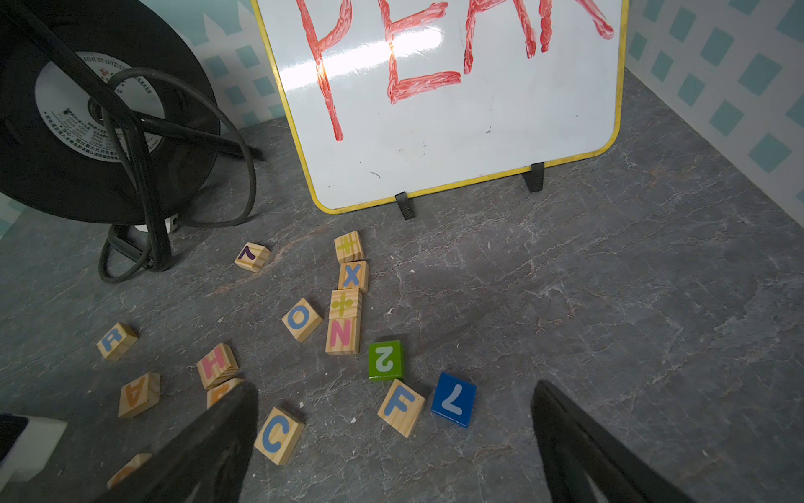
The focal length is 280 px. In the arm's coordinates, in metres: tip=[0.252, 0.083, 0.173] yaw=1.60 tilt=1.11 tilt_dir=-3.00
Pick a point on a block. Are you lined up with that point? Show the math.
Block: pixel (280, 432)
Spot straight below the gripper: (442, 439)
Offset right in the image ≈ -0.136 m
Offset up in the image ≈ 0.005 m
Image right, in the arm's axes = (cos(yaw), sin(yaw)) = (cos(1.60), sin(1.60)) = (-0.029, 1.000)
Image up, in the arm's axes = (-sin(yaw), cos(yaw)) = (-1.000, -0.029)
Move = offset right × image right + offset up × image up = -0.136 × (-0.029, 1.000) + 0.005 × (-1.000, -0.029) = (-0.001, -0.136) m
Goal = tip + move = (0.252, 0.083) + (-0.001, -0.136) = (0.251, -0.053) m
Length of the move = √((-0.001)² + (-0.136)²) = 0.136 m
Lined up (within 0.02 m)? 0.136 ≥ 0.02, so no
